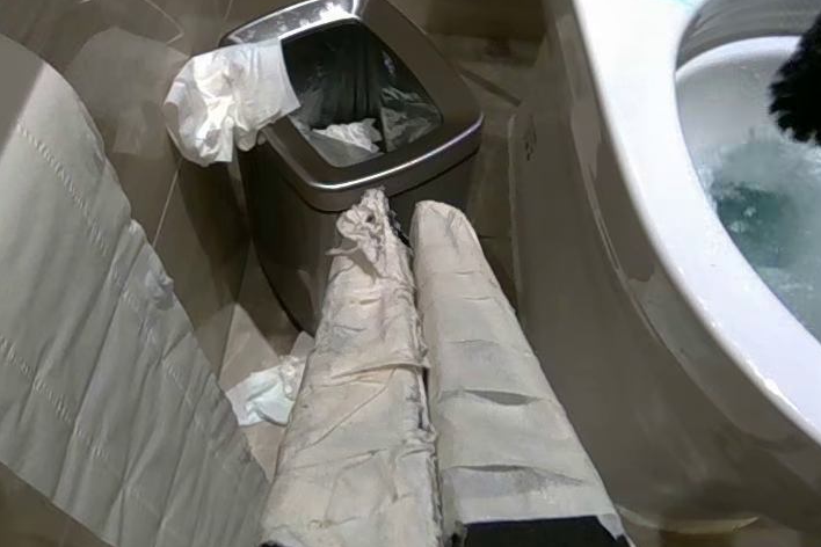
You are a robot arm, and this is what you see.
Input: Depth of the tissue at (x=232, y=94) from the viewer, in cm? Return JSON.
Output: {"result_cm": 66.4}
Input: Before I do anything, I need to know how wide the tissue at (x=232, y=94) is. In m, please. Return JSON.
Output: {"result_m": 0.110}
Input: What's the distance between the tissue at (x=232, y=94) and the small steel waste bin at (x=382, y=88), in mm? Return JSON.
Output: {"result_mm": 176}
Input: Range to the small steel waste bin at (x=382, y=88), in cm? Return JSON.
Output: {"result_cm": 76.8}
